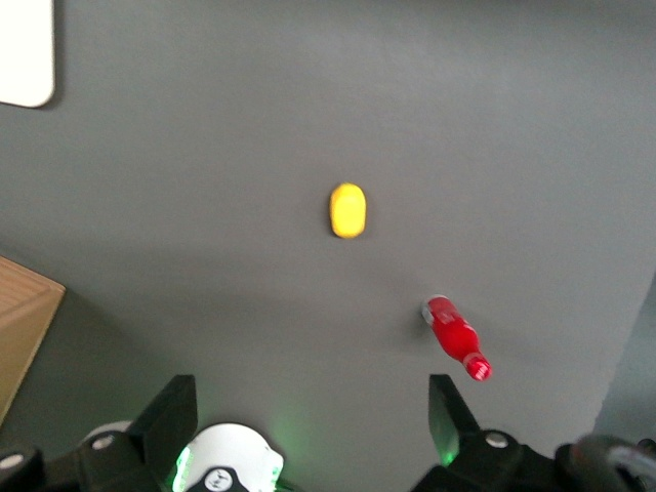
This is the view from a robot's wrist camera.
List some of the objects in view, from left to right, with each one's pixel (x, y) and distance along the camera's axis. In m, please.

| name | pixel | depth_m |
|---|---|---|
| wooden box | [30, 300] | 0.543 |
| yellow oval object | [347, 201] | 0.562 |
| red bottle | [454, 334] | 0.540 |

